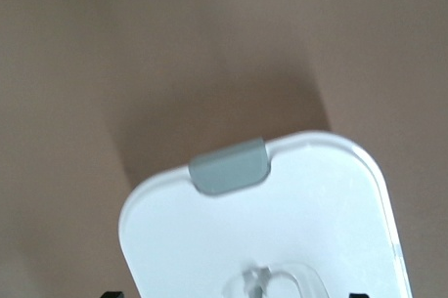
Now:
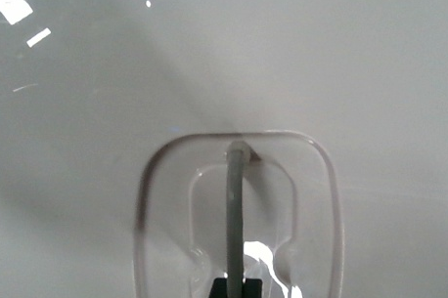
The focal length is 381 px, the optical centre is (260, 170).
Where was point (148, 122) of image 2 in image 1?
out of view
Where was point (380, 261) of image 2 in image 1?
out of view
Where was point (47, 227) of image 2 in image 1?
out of view
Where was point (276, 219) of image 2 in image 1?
out of view
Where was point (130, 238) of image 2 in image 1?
out of view
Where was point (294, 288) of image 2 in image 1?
out of view
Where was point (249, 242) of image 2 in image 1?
out of view
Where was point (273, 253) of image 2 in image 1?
out of view
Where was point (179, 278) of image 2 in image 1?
out of view
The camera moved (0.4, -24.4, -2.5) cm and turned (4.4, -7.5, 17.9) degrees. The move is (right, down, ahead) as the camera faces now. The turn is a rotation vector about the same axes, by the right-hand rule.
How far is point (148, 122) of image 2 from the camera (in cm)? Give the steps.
Match in image 1: out of view, so can't triangulate
Depth ≈ 15.6 cm
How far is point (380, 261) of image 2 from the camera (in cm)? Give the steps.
Match in image 1: out of view, so can't triangulate
Depth ≈ 19.0 cm
